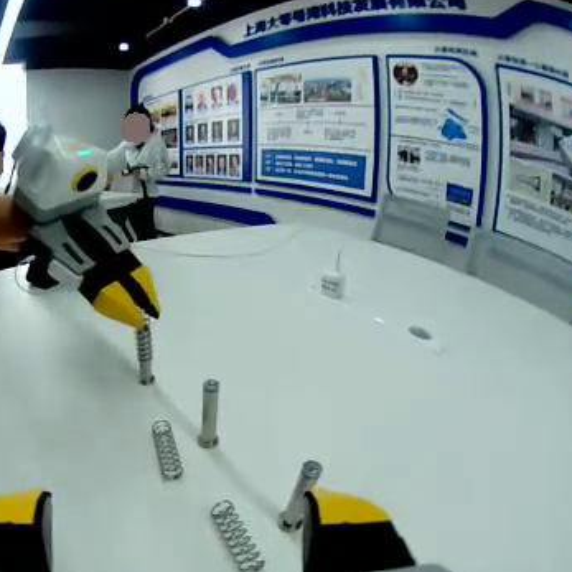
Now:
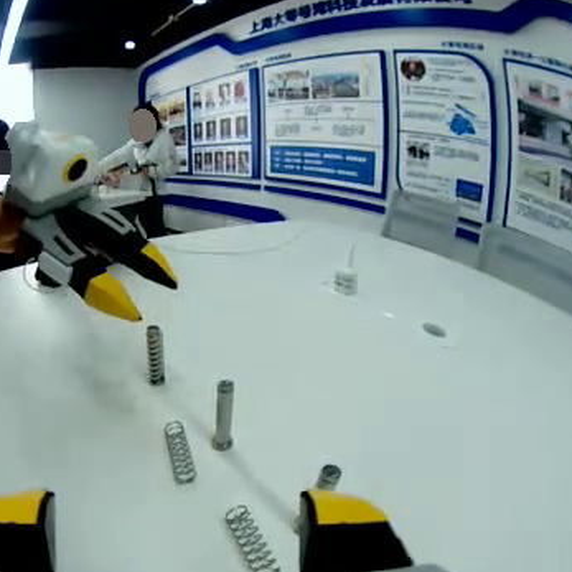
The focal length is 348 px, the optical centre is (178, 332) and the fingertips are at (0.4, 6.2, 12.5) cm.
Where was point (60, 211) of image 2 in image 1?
[67, 218]
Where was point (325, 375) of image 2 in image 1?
[311, 376]
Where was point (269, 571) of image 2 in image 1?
[253, 563]
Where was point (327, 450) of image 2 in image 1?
[311, 448]
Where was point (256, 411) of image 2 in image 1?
[243, 411]
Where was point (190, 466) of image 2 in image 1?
[177, 463]
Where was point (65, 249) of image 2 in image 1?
[75, 257]
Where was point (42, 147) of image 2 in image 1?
[53, 156]
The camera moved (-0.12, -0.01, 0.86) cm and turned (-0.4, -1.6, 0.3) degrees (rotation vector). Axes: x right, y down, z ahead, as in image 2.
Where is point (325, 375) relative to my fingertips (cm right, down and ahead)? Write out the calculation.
Match in image 1: (311, 376)
Lens distortion: small
Without the rotation = (311, 376) rotated by (0.4, 1.6, -0.3) degrees = (322, 373)
Shift in x = 322 - 325 = -3 px, too small to triangulate
Depth ≈ 33.2 cm
Right of the camera ≈ 15.0 cm
Down from the camera ≈ 4.4 cm
Offset = (right, down, depth) - fingertips = (15.0, 4.4, 33.2) - (0.4, 6.2, 12.5) = (14.6, -1.8, 20.7) cm
Would closing now pinch that exact spot? no
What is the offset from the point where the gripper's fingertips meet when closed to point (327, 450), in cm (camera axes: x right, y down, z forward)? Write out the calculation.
Match in image 1: (311, 448)
Lens distortion: too large to triangulate
Depth ≈ 24.1 cm
Right of the camera ≈ 11.5 cm
Down from the camera ≈ 9.2 cm
Offset = (right, down, depth) - fingertips = (11.5, 9.2, 24.1) - (0.4, 6.2, 12.5) = (11.1, 3.0, 11.6) cm
Would closing now pinch that exact spot? no
